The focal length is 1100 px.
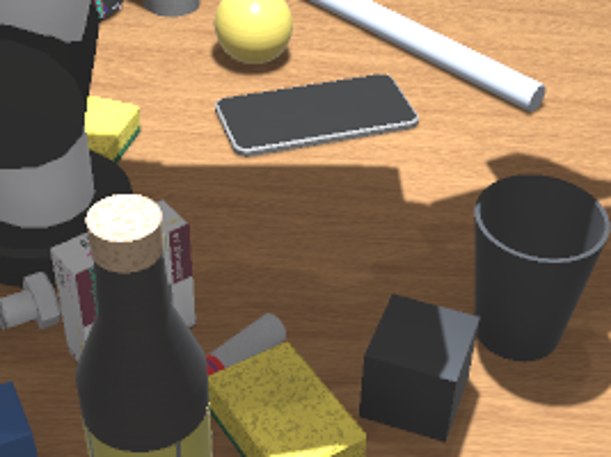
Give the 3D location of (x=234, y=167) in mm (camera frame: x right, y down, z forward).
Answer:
(-54, -46, 853)

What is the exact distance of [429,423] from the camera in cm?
65.0

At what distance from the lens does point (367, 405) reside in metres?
0.660

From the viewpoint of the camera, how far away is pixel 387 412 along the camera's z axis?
25.87 inches

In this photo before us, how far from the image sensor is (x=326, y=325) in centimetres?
72.8

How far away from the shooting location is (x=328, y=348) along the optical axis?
28.04 inches

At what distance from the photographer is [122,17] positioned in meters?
1.016

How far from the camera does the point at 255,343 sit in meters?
0.689

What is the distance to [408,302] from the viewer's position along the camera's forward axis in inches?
26.25

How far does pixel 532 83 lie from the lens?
90.8 centimetres
